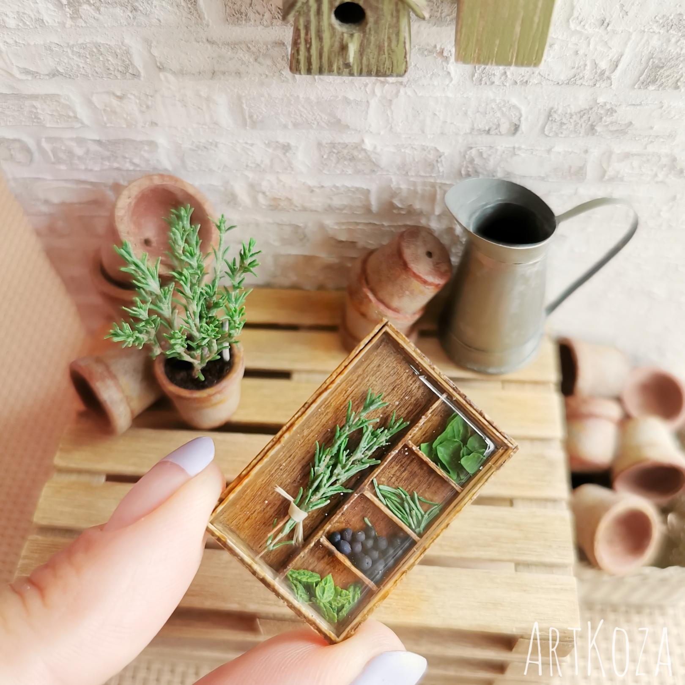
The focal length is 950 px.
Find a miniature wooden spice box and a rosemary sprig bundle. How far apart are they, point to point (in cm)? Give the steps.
Miniature wooden spice box: at (360, 484), depth ~ 15.3 cm
Rosemary sprig bundle: at (340, 461), depth ~ 15.1 cm
Difference across the image ~ 0.5 cm
Depth difference = 15.3 - 15.1 = 0.2 cm
Distance = sqrt(difference across the image**2 + depth difference**2) = sqrt(0.5**2 + 0.2**2) = 0.5 cm
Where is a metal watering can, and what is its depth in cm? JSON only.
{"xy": [506, 272], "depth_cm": 17.1}
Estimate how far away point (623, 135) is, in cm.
17.5
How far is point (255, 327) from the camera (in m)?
0.204
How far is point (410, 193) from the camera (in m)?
0.187
